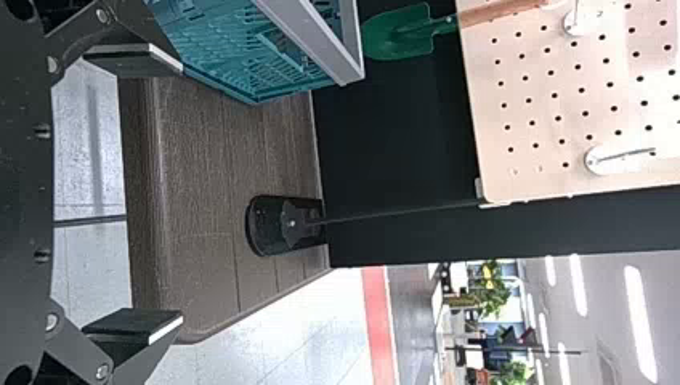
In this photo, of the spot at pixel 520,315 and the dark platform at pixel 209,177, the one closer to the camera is the dark platform at pixel 209,177.
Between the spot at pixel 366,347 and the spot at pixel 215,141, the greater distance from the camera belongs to the spot at pixel 366,347.
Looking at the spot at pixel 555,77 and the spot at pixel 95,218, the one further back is the spot at pixel 95,218.
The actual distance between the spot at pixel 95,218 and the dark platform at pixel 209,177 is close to 20.8 in.
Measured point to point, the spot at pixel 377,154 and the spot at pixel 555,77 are 10.3 in apart.
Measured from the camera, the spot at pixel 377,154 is 22.2 in away.
